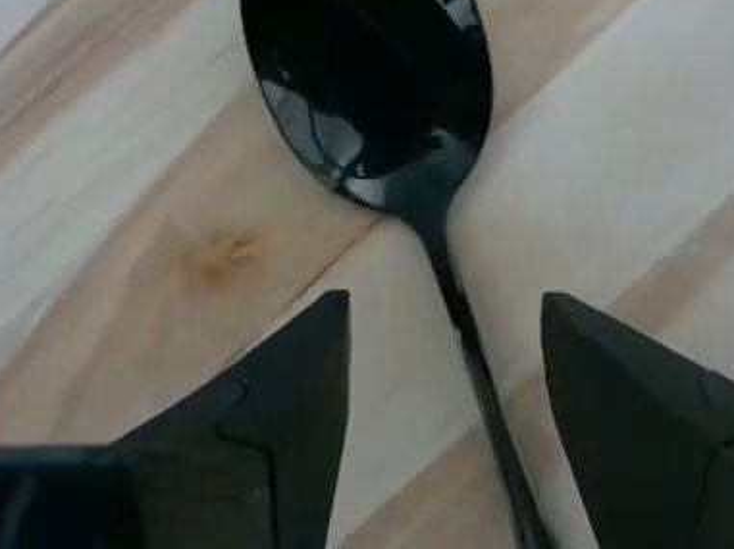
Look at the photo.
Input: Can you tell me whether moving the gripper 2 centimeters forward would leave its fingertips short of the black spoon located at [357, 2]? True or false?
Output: true
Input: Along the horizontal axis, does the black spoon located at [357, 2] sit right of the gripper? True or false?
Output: false
